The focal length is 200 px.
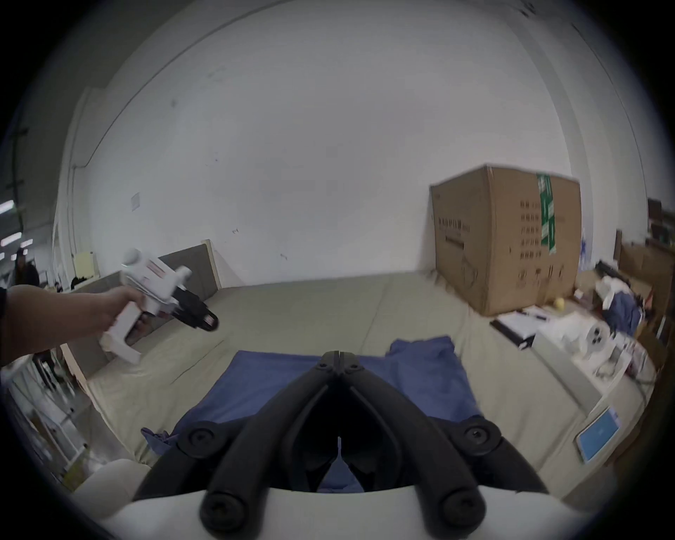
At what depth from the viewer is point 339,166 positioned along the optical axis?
104.8cm

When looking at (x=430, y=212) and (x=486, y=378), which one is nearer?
(x=486, y=378)

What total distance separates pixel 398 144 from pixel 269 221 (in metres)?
0.906

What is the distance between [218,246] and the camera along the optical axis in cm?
129.4

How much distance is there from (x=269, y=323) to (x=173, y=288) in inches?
17.98

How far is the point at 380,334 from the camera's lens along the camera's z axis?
0.575m

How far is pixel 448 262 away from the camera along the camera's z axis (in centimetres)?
89.0

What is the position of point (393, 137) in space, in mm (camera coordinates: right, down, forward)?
(321, -756, 952)

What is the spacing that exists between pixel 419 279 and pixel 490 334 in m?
0.540

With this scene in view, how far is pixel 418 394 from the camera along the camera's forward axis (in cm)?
32.7

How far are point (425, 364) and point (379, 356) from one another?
0.389ft

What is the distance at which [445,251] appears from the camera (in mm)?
917

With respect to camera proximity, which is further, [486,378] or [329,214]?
[329,214]

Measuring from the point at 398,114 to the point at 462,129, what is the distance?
0.403 metres

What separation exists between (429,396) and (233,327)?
73.7cm

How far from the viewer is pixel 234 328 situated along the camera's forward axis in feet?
2.353

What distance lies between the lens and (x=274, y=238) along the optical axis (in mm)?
1220

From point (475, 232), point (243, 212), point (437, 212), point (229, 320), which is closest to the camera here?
point (475, 232)

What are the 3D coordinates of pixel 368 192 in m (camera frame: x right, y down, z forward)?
(0.177, -0.443, 1.068)

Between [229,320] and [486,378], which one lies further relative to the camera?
[229,320]

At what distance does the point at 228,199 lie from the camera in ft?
3.906

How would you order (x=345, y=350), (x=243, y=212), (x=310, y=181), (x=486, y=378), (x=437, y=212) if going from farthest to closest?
(x=243, y=212) > (x=310, y=181) > (x=437, y=212) > (x=345, y=350) > (x=486, y=378)

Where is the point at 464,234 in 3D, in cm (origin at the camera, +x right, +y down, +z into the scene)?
(49.3, -13.8, 66.5)
